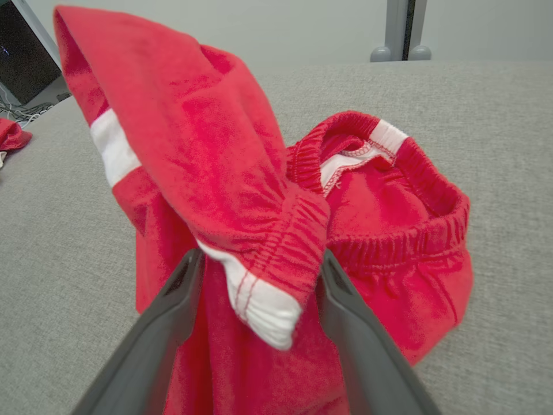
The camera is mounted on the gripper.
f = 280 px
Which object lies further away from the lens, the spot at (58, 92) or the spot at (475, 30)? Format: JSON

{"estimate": "spot at (58, 92)"}

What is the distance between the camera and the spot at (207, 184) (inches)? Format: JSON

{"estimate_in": 3.7}

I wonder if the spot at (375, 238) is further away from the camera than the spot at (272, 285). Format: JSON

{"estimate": true}

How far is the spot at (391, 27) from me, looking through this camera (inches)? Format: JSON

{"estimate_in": 21.8}

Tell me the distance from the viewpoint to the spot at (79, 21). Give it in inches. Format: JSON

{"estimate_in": 4.1}

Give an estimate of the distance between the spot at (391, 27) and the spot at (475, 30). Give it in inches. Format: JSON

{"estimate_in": 5.3}

